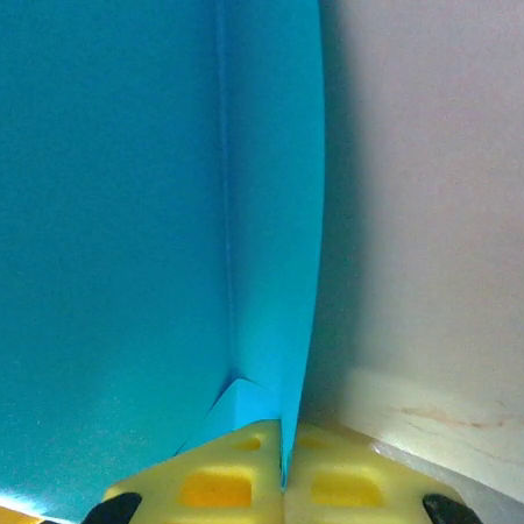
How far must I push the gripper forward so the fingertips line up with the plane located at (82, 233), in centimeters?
Approx. 1.3 centimeters.
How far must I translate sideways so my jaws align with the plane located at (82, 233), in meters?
Estimate: 0.039 meters left.
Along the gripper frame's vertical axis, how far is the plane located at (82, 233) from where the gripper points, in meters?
It's 0.041 meters up in the gripper's frame.
